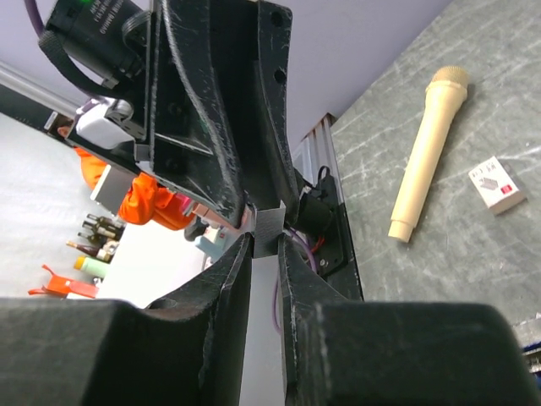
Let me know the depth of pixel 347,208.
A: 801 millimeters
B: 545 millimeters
B
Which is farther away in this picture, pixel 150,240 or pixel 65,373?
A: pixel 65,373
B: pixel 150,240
B
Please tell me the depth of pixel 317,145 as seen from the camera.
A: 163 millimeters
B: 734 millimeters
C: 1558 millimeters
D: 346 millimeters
B
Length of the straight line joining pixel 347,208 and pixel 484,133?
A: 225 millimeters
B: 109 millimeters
A
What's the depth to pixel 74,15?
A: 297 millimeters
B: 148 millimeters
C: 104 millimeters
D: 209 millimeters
D
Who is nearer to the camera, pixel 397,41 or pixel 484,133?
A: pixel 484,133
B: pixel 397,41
A
